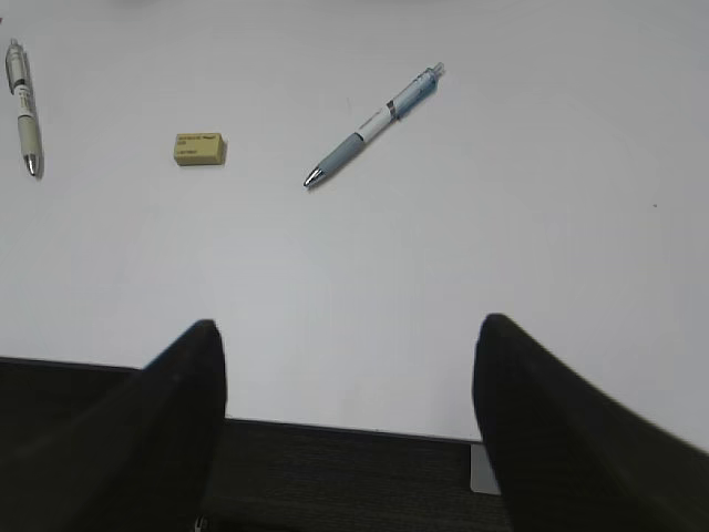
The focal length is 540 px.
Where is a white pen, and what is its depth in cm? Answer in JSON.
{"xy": [24, 111], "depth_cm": 41.3}
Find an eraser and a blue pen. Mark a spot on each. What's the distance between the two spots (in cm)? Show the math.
Eraser: at (201, 150), depth ≈ 38.5 cm
Blue pen: at (376, 124), depth ≈ 38.9 cm
Offset across the image ≈ 12.5 cm
Depth offset = 38.9 - 38.5 = 0.4 cm
Distance = √(offset across the image² + depth offset²) = √(12.5² + 0.4²) = 12.5 cm
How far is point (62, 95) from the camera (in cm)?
42.9
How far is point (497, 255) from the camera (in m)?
0.347
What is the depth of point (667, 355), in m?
0.314
